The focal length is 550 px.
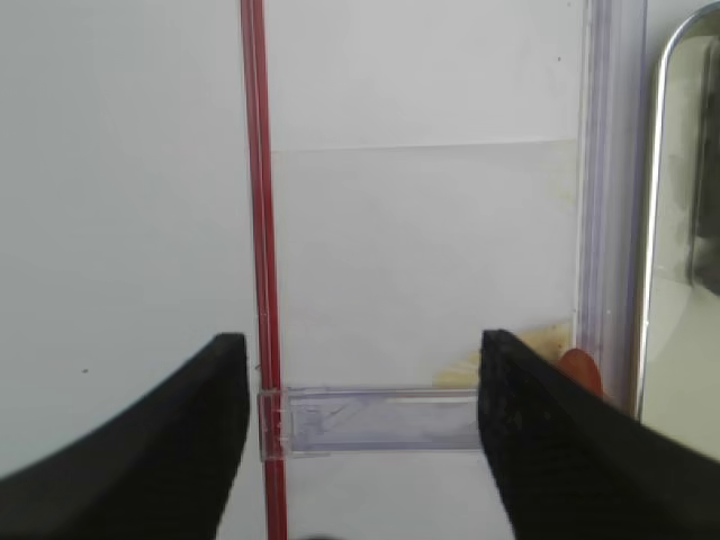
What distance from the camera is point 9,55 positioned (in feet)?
0.884

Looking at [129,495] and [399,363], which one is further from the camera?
[399,363]

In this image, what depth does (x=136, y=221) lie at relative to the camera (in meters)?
0.283

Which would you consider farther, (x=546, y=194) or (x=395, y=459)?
(x=395, y=459)

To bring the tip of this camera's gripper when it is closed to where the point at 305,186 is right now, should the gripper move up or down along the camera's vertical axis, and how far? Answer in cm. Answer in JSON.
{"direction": "up", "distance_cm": 5.7}

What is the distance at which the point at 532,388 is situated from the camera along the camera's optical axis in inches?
3.56

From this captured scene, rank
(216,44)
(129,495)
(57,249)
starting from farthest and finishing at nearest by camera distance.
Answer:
1. (57,249)
2. (216,44)
3. (129,495)

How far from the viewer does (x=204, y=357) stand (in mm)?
103

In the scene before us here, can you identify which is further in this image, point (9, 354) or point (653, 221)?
point (9, 354)

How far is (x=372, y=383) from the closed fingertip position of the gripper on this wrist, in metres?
0.181

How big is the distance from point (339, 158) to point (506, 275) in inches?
4.11

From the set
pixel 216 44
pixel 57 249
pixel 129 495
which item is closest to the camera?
pixel 129 495

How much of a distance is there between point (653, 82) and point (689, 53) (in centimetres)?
2.1

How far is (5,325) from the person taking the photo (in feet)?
0.969

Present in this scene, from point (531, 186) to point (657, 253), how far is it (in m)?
0.072

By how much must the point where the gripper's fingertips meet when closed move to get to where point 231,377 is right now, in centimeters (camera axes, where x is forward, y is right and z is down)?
(-1.5, -2.6, -0.2)

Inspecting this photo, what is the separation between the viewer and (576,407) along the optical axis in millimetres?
84

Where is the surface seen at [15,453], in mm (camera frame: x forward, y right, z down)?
(310, -193, 117)

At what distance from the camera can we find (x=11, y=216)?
28.4 cm

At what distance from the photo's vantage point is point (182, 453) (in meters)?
0.082

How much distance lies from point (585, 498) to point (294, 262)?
22.5cm

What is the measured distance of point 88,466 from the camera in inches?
2.70

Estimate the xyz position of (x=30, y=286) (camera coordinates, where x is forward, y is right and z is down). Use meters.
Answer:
(0.291, -0.173, 0.022)

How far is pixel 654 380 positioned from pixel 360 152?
0.194m

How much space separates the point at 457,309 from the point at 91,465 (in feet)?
0.768

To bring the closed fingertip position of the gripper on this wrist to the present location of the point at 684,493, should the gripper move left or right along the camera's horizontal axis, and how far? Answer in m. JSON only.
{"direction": "right", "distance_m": 0.034}

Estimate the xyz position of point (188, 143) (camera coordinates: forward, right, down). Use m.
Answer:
(0.275, -0.086, -0.050)
